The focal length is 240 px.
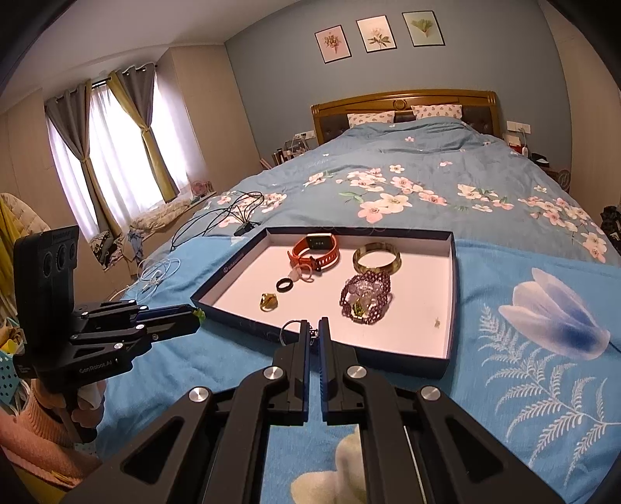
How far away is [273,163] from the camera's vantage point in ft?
9.270

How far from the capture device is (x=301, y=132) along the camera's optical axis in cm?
237.6

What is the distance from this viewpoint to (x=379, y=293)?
23.6 centimetres

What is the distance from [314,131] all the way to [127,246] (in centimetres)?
217.6

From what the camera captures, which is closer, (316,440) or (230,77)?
(316,440)

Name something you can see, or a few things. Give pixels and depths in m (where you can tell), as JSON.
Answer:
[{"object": "small charm", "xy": [289, 331], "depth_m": 0.203}, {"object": "curtained window", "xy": [113, 154]}]

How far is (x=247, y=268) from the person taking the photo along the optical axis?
371mm

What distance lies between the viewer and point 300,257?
12.59 inches

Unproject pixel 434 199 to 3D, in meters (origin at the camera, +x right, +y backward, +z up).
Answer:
(0.342, -0.586, 0.194)

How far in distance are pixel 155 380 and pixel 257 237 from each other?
27.4 cm

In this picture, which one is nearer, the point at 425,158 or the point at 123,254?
the point at 425,158

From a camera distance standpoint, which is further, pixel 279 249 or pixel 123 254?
pixel 123 254

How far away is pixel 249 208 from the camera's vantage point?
3.245 feet

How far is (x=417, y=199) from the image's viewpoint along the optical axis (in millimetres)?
572

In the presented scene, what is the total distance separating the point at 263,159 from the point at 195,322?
3.090 meters

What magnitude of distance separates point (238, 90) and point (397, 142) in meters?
2.292

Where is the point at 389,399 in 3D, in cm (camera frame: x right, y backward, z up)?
(2.4, -6.5, -4.1)

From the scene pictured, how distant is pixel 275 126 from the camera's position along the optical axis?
2468mm
